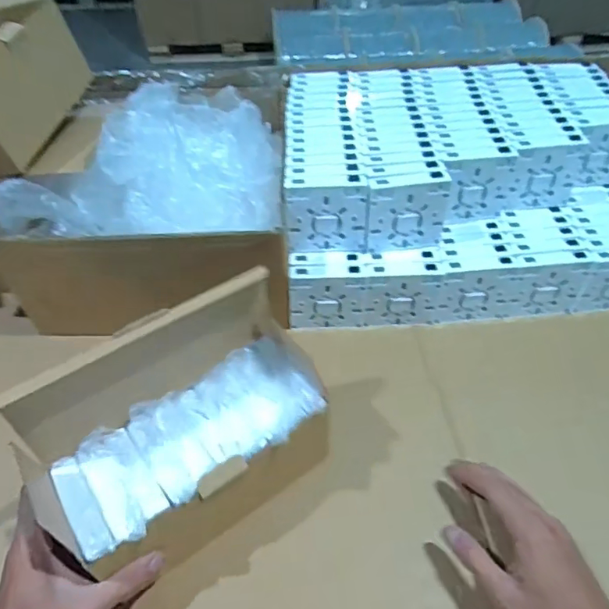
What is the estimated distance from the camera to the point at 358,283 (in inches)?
21.85

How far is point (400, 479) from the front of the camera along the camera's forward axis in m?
0.47

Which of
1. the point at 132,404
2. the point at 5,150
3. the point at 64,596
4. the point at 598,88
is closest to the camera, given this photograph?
the point at 64,596

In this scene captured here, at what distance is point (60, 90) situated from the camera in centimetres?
59.1

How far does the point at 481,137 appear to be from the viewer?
0.58 metres

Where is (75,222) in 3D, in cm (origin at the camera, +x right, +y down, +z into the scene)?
(-23.9, -8.5, 52.1)

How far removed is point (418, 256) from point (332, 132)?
0.18m

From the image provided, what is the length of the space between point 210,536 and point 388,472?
171 millimetres

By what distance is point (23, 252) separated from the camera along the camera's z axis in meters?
0.51

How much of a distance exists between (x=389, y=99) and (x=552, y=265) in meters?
0.29

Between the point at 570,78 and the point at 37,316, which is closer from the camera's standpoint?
the point at 37,316

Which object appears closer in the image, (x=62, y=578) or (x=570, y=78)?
(x=62, y=578)

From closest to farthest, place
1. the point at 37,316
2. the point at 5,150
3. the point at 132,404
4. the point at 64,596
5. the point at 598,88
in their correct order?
the point at 64,596 < the point at 132,404 < the point at 5,150 < the point at 37,316 < the point at 598,88

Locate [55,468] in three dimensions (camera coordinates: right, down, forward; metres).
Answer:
(-0.193, 0.126, 0.385)

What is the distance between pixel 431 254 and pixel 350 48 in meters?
2.31

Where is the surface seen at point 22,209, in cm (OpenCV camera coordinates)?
(-27.3, -9.2, 48.4)

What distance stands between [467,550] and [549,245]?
1.182ft

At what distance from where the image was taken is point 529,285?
578 mm

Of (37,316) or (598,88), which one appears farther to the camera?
(598,88)

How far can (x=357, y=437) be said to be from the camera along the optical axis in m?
0.50

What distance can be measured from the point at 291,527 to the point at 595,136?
1.884 ft

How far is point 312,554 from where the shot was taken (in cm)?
42.6

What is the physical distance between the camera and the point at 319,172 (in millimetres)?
528
